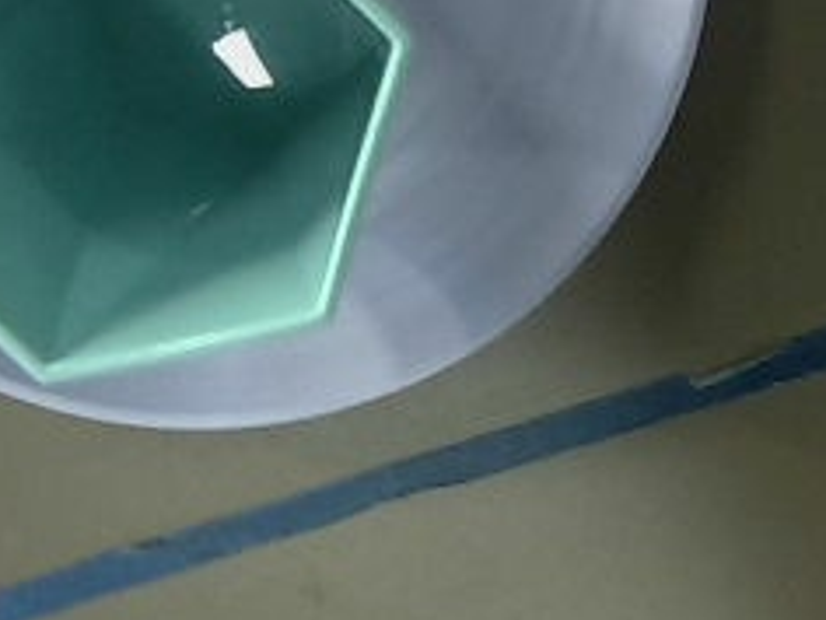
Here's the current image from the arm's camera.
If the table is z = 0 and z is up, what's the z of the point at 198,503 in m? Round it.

Roughly 0.00 m

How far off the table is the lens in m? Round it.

Roughly 0.33 m

